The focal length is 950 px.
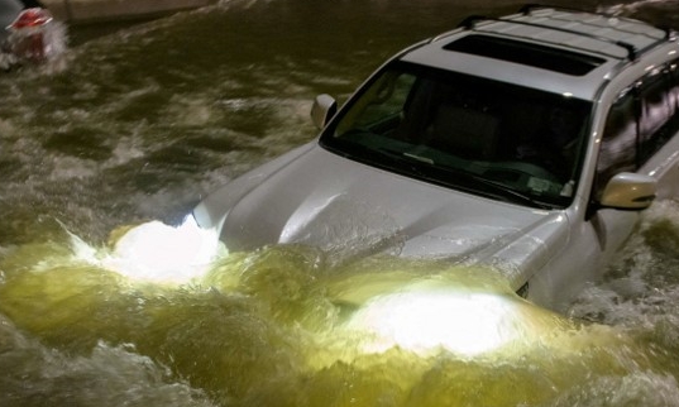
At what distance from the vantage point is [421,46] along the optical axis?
5.97 m

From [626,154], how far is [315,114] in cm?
193

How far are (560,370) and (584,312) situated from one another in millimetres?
758

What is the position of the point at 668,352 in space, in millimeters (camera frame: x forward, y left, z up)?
(5256, -1846, -831)

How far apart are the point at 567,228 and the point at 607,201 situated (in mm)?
290

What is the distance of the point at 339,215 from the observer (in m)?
4.89

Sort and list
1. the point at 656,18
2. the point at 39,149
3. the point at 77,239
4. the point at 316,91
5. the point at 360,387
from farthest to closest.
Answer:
the point at 656,18, the point at 316,91, the point at 39,149, the point at 77,239, the point at 360,387

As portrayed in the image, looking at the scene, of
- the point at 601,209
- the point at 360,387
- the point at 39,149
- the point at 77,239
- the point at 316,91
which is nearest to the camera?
the point at 360,387

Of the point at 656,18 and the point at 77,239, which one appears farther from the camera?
the point at 656,18

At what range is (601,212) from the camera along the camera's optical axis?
520 cm

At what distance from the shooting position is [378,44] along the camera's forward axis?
13.6 meters

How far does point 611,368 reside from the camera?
15.8 feet

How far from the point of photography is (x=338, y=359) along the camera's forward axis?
4.41m

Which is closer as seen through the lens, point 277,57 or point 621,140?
point 621,140

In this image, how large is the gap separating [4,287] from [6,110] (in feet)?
14.9

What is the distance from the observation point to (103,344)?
487 centimetres

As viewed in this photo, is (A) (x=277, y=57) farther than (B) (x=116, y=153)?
Yes

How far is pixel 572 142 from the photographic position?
5.19 meters

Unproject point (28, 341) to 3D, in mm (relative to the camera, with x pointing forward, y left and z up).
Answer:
(4967, 1613, -720)

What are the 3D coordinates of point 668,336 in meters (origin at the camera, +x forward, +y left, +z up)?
(5.42, -1.90, -0.77)

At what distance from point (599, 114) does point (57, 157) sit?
5.28 m

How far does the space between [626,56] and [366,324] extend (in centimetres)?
259

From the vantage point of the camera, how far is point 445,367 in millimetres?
4368
